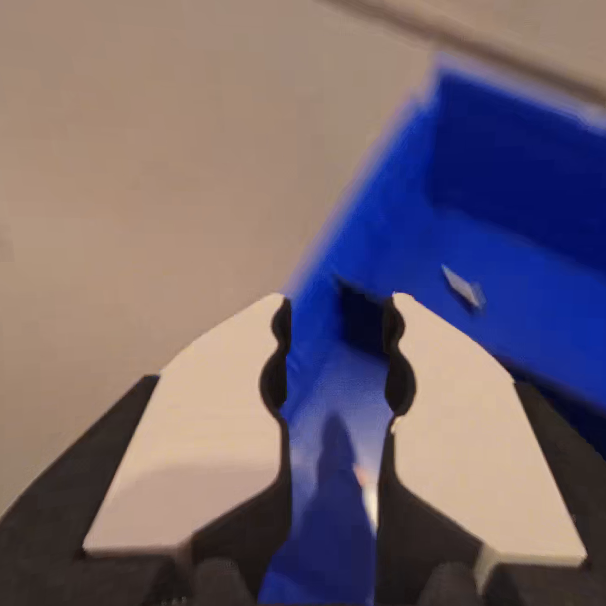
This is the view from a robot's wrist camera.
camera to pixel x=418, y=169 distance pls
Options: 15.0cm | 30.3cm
30.3cm
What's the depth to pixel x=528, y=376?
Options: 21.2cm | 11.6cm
21.2cm
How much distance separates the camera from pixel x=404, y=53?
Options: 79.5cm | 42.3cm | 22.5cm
42.3cm
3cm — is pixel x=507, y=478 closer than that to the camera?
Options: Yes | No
No
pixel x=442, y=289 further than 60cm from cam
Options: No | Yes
No
